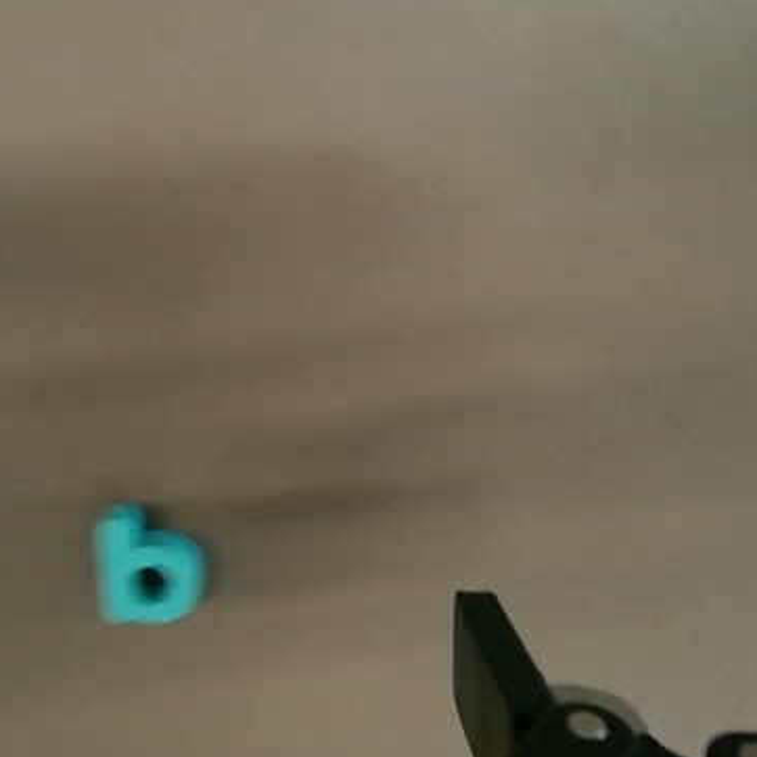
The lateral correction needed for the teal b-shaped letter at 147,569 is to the left.
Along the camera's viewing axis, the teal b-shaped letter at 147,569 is 0.216 m out.
